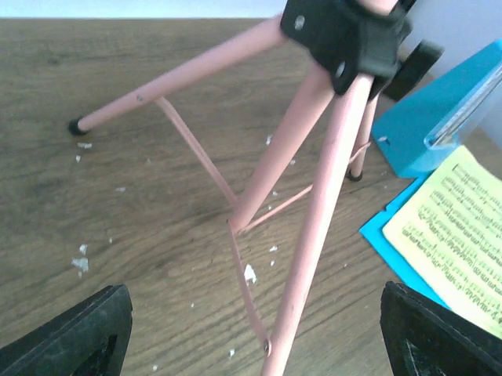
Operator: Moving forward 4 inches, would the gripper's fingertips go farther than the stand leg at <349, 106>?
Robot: yep
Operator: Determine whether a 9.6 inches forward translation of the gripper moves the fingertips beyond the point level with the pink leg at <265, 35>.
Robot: yep
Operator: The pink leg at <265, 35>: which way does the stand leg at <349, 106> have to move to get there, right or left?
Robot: left
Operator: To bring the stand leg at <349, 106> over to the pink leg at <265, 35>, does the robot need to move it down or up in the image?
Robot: up
